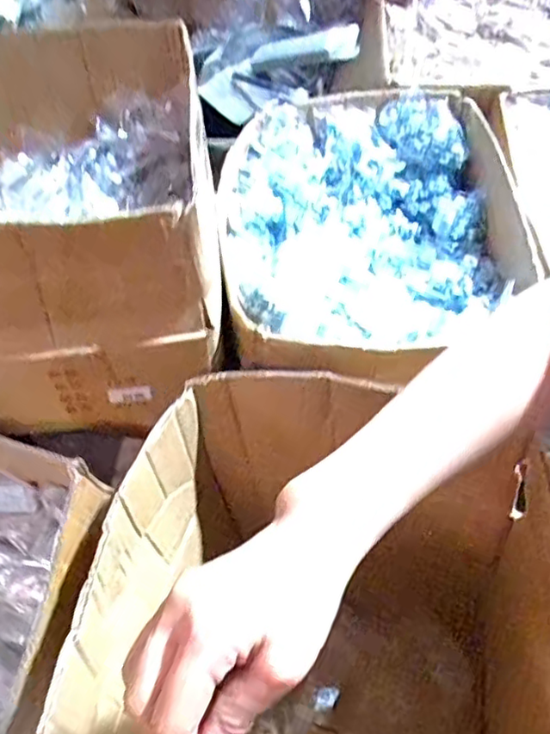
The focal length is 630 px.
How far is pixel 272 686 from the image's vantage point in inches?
11.21

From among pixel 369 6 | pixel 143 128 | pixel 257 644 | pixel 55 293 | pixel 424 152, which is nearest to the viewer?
pixel 257 644

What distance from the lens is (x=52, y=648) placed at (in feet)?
1.607

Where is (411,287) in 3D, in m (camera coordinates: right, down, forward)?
(0.139, -0.081, 0.657)

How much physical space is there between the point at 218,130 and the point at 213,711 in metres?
0.685

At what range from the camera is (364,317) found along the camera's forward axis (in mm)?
601

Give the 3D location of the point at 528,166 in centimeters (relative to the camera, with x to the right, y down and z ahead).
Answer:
(29.9, -23.7, 77.3)

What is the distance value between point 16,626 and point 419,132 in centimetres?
69.1

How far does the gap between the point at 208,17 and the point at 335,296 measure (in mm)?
570

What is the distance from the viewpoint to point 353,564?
1.074 feet

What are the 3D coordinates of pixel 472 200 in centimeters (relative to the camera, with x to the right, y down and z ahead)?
(20.9, -17.7, 68.8)

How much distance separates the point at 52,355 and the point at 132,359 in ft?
0.221

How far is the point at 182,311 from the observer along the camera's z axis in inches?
20.50

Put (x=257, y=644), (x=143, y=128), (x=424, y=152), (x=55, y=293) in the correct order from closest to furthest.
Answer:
1. (x=257, y=644)
2. (x=55, y=293)
3. (x=143, y=128)
4. (x=424, y=152)

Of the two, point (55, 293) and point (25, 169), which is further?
point (25, 169)

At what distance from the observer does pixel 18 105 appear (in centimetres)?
66.1

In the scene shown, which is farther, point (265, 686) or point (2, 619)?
point (2, 619)

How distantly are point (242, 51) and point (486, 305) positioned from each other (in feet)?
1.692

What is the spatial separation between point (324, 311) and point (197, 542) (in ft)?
0.866

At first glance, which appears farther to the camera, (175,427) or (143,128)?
(143,128)

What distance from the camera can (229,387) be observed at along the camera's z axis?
580 mm

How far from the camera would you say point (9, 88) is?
25.62 inches

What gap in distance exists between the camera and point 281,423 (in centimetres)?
61.4
